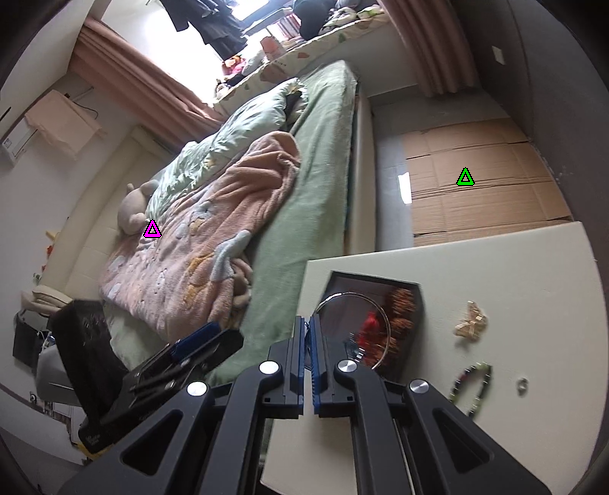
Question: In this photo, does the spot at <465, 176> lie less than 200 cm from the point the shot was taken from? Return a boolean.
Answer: true

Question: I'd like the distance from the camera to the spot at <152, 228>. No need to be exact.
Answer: 114 cm

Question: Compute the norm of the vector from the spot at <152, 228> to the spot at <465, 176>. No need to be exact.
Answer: 161 cm

